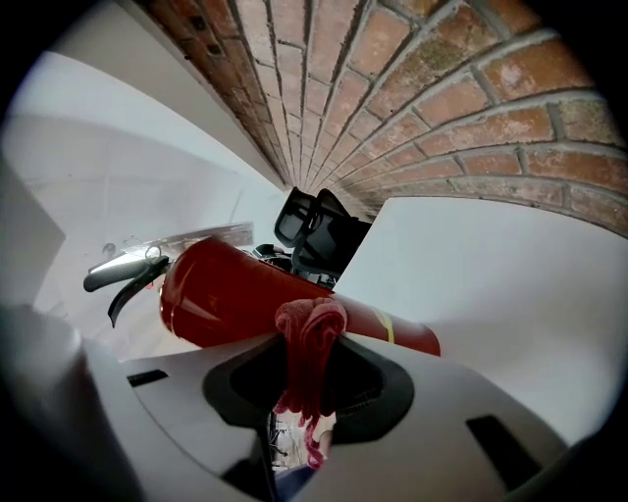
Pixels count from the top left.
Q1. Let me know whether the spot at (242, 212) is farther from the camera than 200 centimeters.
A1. yes

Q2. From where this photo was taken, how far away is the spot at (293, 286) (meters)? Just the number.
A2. 0.156

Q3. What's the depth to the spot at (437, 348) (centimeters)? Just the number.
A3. 19.2

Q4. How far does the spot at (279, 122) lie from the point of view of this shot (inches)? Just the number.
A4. 15.5

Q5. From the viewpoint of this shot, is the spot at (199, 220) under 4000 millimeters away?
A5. yes

